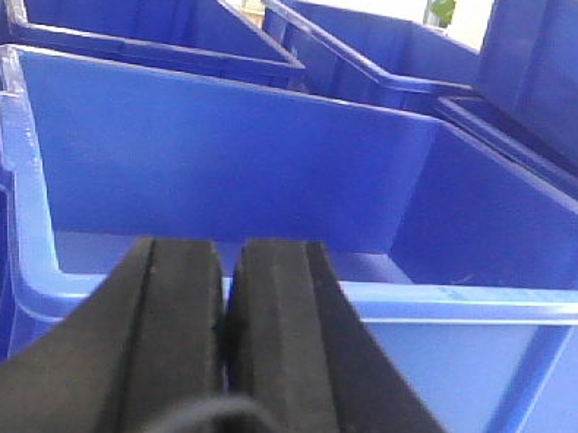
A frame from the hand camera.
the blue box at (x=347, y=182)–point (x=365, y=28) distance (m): 0.65
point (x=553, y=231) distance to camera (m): 0.67
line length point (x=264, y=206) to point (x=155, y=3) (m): 0.57
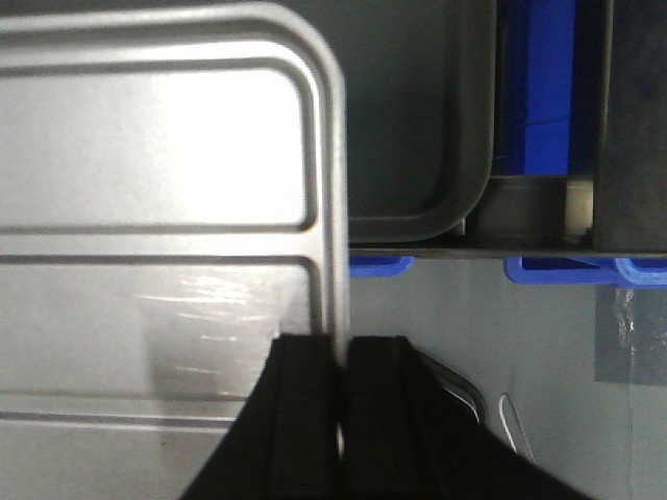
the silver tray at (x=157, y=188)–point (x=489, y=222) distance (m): 0.17
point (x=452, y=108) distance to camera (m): 0.25
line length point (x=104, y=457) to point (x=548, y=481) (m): 0.14
